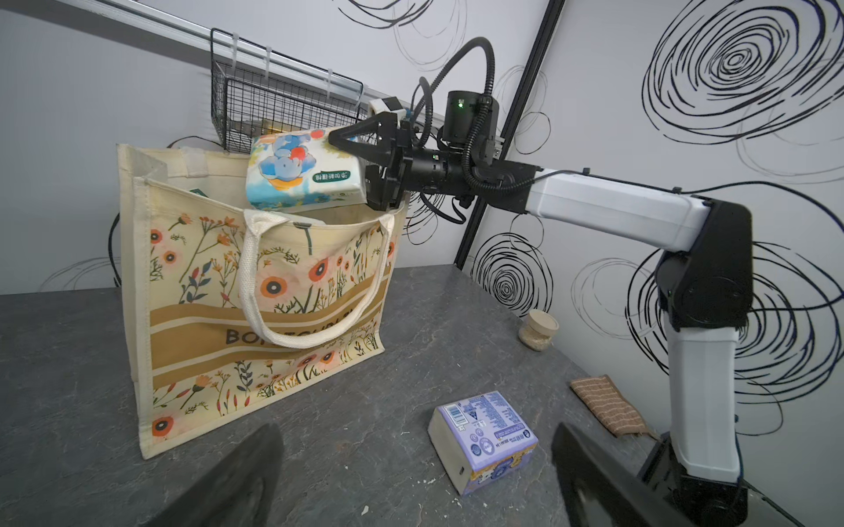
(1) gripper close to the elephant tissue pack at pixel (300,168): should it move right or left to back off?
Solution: Right.
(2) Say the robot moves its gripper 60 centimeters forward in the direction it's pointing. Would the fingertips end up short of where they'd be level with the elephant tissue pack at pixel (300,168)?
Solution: No.
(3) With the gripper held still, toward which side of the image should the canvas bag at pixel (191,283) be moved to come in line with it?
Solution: Right.
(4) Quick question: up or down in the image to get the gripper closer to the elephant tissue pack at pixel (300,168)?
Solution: Up.
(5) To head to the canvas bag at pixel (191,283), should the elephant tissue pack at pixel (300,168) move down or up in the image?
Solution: Down.
